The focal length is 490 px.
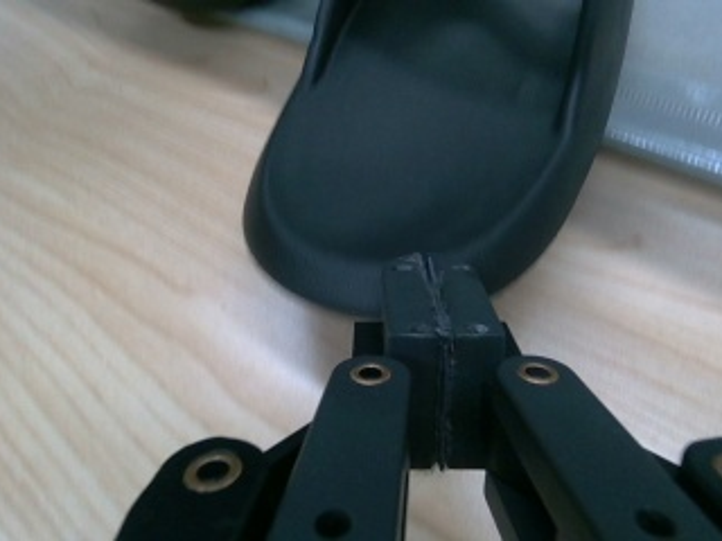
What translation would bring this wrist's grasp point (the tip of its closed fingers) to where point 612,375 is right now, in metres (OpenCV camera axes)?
(0.058, 0.024, 0.025)

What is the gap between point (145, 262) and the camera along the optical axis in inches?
7.26

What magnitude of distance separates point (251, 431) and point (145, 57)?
0.203m

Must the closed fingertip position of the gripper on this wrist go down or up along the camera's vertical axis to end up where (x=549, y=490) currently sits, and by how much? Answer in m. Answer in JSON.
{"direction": "down", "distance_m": 0.019}

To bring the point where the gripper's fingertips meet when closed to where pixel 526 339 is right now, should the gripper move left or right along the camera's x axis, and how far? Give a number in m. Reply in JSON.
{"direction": "right", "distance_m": 0.036}

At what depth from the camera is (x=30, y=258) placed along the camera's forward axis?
7.66 inches

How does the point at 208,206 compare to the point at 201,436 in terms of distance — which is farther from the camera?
the point at 208,206

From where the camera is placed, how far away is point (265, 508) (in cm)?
5.7

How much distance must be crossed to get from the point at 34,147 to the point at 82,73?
0.167ft

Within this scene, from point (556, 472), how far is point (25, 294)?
196 millimetres

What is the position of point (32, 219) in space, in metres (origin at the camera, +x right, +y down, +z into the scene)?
(-0.133, -0.021, 0.205)

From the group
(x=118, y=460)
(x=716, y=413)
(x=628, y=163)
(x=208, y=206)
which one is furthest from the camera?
(x=208, y=206)

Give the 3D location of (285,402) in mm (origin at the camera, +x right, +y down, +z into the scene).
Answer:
(-22, 40, 148)

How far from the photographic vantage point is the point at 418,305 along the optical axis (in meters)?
0.084

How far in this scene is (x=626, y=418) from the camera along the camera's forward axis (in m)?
0.130

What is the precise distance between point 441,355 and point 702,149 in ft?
0.482

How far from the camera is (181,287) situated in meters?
0.176

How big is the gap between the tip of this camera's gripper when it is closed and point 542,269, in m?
0.064

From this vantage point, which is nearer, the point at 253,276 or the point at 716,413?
the point at 716,413

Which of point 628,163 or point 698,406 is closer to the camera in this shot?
point 698,406

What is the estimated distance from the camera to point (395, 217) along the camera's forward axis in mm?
116

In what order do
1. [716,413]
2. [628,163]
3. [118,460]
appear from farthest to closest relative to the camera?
[628,163] > [118,460] > [716,413]

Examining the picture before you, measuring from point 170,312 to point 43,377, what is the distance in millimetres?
45

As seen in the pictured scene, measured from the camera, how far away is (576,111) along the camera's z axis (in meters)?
0.120

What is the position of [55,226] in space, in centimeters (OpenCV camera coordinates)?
(-12.2, -1.8, 20.1)

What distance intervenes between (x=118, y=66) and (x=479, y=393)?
255 millimetres

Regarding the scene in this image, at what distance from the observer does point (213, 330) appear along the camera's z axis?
0.165 meters
